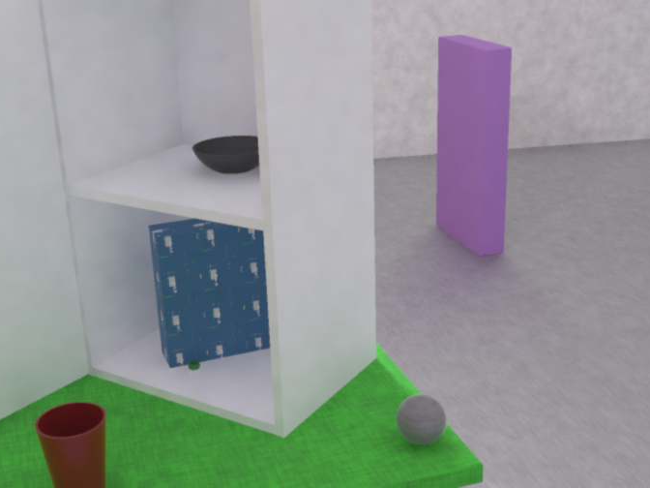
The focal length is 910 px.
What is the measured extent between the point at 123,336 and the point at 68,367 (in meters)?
0.11

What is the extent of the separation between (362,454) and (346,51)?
21.12 inches

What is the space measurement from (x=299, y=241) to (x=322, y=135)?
0.14 m

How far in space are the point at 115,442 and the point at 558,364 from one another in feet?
5.88

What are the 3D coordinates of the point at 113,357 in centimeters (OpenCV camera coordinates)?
(-33.9, 18.2, 144.6)

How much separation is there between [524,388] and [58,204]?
167.8 centimetres

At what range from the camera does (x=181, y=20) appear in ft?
4.73

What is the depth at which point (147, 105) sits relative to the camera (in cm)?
143.1

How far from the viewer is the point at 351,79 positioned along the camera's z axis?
1.25m

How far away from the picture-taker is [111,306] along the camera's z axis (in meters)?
1.43

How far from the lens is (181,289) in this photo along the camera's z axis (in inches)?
54.01

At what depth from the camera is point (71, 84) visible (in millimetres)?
1288

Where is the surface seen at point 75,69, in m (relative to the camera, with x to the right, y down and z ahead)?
(-0.357, -0.250, 1.292)

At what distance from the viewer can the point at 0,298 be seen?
1263 millimetres

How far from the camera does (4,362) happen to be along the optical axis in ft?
4.23

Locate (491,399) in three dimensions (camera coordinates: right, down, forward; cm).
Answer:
(46.7, 43.5, 255.9)

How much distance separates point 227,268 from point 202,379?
17.2 cm

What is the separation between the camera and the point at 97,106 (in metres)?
1.34
